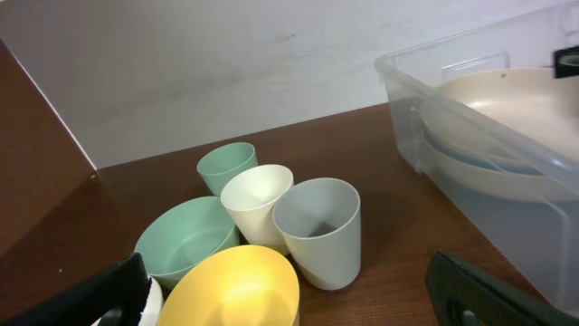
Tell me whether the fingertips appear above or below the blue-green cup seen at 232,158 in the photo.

The fingertips appear below the blue-green cup seen at 232,158 in the photo.

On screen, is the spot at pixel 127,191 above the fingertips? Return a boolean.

True.

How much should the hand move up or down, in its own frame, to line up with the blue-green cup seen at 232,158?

The gripper's vertical error to the blue-green cup seen at 232,158, expressed in its own frame, is 10.2 centimeters down.

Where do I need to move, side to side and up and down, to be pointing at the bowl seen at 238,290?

The offset is 5.1 centimeters left and 16.9 centimeters down.

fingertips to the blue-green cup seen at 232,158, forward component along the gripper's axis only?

30.0 centimeters ahead.

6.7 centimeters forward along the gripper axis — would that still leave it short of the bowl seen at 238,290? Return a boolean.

true

